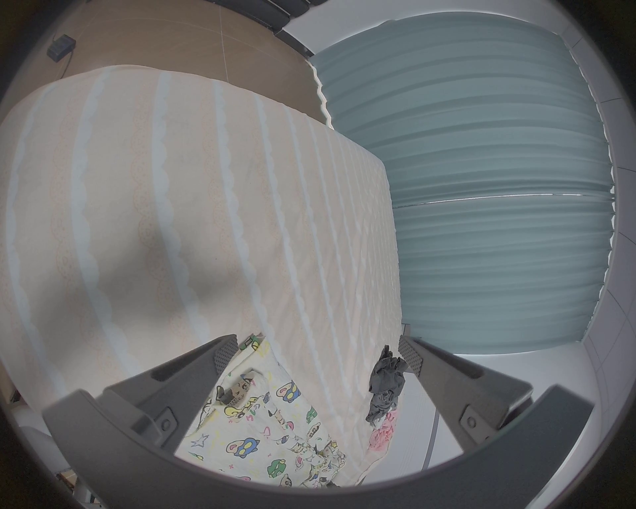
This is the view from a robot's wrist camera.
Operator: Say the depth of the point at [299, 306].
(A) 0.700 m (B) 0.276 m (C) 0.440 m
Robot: (B) 0.276 m
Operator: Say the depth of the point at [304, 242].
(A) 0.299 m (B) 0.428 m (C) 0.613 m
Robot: (A) 0.299 m
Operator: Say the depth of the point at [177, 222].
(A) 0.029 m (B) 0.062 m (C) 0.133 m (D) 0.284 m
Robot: (C) 0.133 m
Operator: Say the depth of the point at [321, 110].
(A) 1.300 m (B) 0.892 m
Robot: (A) 1.300 m
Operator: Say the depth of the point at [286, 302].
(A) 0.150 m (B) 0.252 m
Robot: (B) 0.252 m
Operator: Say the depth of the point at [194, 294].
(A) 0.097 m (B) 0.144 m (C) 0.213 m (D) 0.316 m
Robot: (B) 0.144 m
